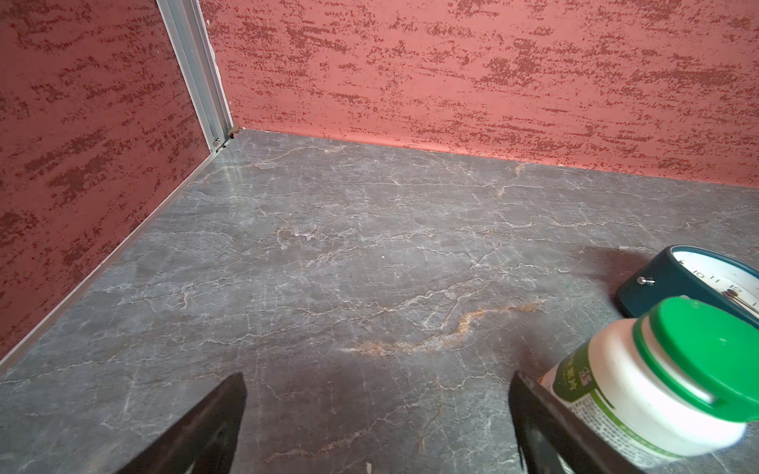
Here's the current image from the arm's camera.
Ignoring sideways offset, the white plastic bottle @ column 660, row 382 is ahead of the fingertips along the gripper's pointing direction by 0.5 cm.
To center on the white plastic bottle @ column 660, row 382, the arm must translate right.
